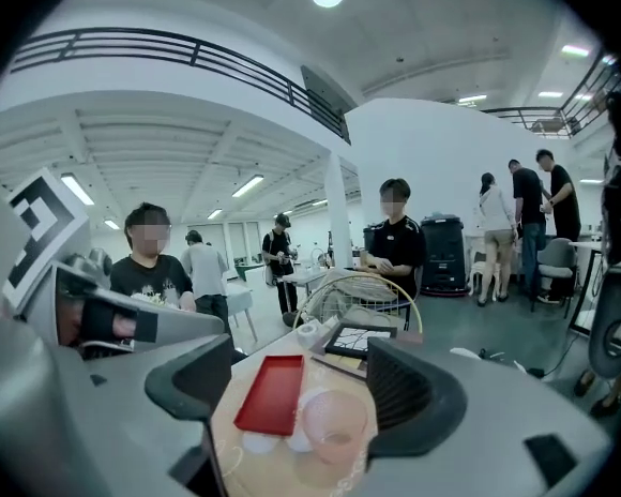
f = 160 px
distance camera to the point at column 222, row 198: 3.59 m
camera depth of the point at column 221, row 245: 4.64 m
depth reading for the point at column 260, row 201: 4.37 m
nearer to lens (the flat red tray @ column 271, row 393 / the point at column 436, row 169): the flat red tray @ column 271, row 393
sensor-to-point at column 178, row 318 distance: 0.09 m
camera-nearest of the point at column 232, row 115 and the point at column 354, row 225: the point at column 232, row 115
the flat red tray @ column 271, row 393–the point at column 260, row 201 distance: 4.63 m
